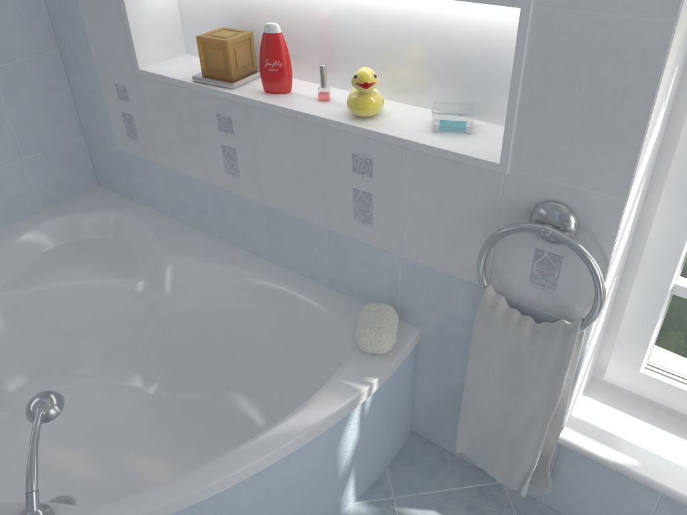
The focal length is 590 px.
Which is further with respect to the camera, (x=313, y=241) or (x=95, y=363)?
(x=95, y=363)

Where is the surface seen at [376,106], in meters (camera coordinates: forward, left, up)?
(1.49, -0.08, 0.38)

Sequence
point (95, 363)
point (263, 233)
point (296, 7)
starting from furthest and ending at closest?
1. point (95, 363)
2. point (263, 233)
3. point (296, 7)

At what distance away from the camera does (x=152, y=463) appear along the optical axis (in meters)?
1.84

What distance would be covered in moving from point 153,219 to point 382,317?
1065 mm

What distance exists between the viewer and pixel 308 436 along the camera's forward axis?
1413mm

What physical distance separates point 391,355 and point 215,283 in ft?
2.27

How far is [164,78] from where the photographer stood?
6.07ft

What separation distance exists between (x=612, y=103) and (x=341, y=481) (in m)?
1.16

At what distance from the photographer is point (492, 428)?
5.26 ft

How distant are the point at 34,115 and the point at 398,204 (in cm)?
147

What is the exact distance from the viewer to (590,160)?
1.16m

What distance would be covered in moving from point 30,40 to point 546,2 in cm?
179

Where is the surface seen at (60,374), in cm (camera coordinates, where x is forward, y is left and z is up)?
(211, 100, -42)

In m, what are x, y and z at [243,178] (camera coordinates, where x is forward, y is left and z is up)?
(1.86, 0.31, 0.25)

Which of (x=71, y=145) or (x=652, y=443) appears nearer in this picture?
(x=652, y=443)

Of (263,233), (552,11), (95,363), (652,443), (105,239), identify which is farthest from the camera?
(105,239)

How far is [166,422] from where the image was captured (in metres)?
1.97

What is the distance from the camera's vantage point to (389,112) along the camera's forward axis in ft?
5.06

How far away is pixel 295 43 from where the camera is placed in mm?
1724

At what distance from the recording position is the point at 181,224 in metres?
2.20

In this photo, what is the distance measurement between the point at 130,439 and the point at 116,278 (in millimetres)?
547

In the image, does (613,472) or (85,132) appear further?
(85,132)
